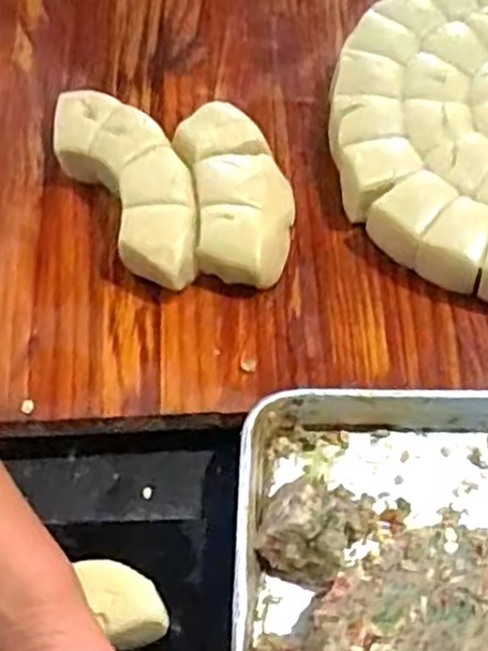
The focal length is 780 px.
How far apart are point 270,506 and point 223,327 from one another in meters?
0.144

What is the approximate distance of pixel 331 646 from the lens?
1.460 ft

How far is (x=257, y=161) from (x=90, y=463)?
268 mm

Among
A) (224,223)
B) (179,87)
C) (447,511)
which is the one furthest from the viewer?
(179,87)

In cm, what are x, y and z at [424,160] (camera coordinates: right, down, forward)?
(13.9, -12.3, 60.8)

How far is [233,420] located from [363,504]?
0.113m

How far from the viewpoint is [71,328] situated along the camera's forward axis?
0.614 m

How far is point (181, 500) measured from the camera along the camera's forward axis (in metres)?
0.590

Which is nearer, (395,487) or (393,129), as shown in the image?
(395,487)

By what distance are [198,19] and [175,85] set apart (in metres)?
0.118

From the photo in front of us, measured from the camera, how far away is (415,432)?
22.59 inches

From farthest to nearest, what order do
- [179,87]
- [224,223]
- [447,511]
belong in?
[179,87]
[224,223]
[447,511]

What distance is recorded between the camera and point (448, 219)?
1.902 feet

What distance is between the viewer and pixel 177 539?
555 mm

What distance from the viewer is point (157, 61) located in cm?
75.1

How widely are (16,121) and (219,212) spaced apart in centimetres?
22.4

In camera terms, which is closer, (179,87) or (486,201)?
(486,201)

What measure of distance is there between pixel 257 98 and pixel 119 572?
41.9 centimetres

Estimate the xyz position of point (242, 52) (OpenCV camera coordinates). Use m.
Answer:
(0.003, -0.243, 0.768)

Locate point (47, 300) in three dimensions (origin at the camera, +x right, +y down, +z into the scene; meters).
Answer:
(-0.147, -0.015, 0.627)

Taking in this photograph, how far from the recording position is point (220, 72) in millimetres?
727

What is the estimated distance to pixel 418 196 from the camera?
1.937 feet
